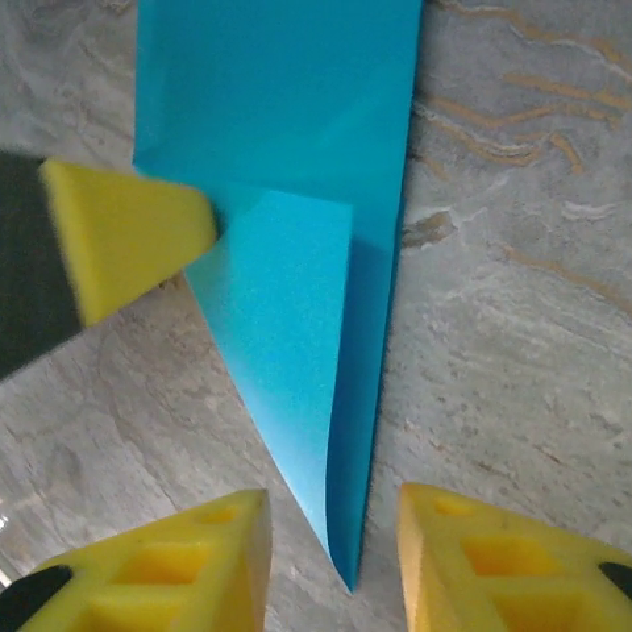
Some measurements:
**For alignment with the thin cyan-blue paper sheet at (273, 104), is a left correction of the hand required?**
yes

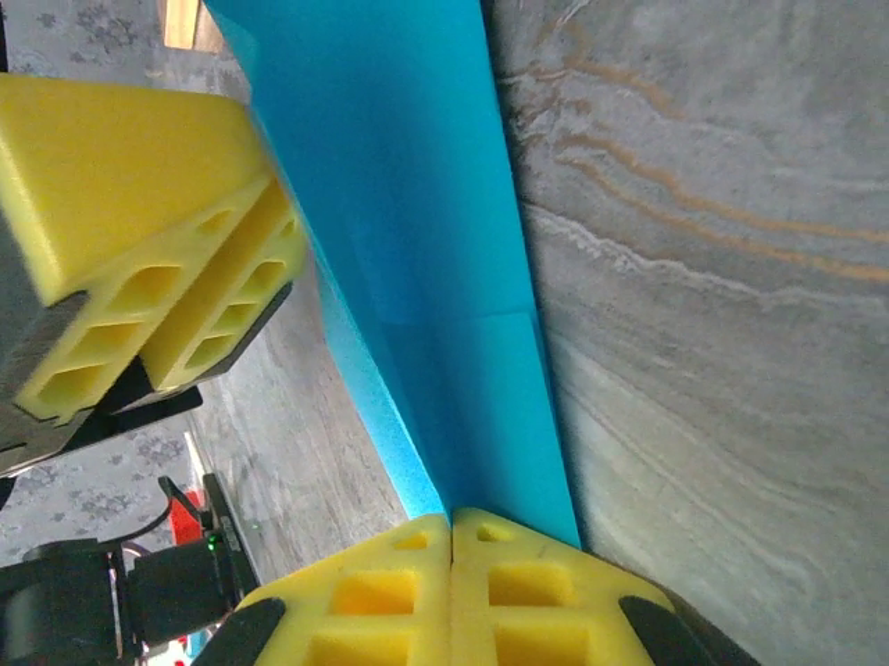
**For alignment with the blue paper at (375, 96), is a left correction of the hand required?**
yes

